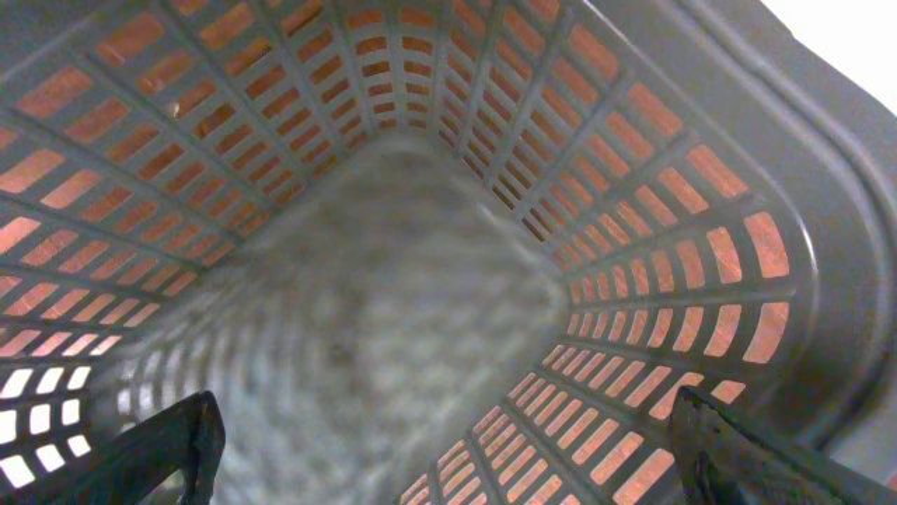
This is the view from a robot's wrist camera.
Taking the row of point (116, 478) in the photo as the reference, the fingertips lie above it.
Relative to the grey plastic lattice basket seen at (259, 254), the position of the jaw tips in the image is lower.
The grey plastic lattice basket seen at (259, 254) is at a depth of 38.1 centimeters.
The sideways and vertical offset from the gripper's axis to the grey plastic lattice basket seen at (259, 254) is 15.9 centimeters left and 9.6 centimeters down.
